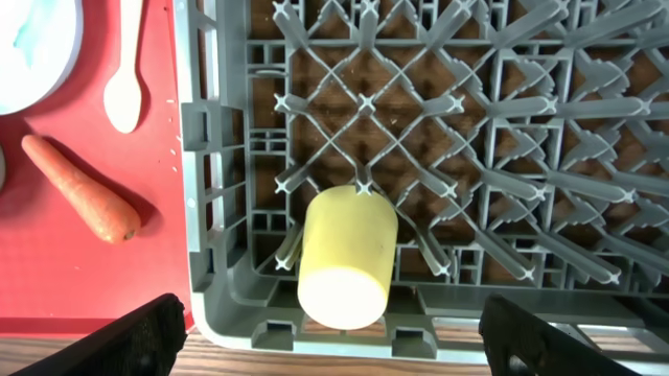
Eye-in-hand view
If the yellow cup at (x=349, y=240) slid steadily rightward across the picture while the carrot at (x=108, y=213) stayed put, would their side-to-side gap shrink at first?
no
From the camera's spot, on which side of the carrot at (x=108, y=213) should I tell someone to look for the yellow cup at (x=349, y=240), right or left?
right
